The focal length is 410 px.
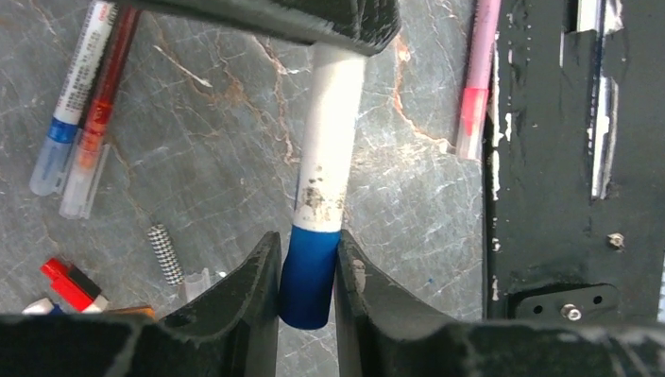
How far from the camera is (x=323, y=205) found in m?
0.116

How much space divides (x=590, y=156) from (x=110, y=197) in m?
0.279

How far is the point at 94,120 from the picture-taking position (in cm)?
19.9

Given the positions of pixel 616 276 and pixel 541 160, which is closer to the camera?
pixel 541 160

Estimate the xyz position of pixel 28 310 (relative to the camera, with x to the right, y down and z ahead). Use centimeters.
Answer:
(-17.2, 6.9, 22.1)

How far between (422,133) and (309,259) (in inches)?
5.52

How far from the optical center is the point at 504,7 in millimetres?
220

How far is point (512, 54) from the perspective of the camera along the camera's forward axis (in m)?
0.228

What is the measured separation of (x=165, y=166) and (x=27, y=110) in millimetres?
74

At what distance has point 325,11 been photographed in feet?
0.280

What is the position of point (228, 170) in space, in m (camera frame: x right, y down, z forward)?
(-0.058, -0.010, 0.224)

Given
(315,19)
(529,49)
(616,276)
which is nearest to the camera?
(315,19)

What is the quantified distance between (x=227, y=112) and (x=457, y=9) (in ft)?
0.438

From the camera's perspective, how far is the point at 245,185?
0.746ft

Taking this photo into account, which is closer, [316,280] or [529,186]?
[316,280]

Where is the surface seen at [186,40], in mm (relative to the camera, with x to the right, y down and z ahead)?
(-74, -75, 203)

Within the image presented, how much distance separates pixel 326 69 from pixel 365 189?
133 millimetres

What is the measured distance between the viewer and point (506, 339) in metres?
0.034

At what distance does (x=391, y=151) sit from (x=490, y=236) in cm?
8.5

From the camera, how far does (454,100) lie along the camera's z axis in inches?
9.07

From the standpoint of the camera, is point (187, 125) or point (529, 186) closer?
point (187, 125)

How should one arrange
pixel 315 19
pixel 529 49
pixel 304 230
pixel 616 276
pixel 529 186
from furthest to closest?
pixel 616 276, pixel 529 186, pixel 529 49, pixel 304 230, pixel 315 19

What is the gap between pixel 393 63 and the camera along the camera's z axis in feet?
0.723
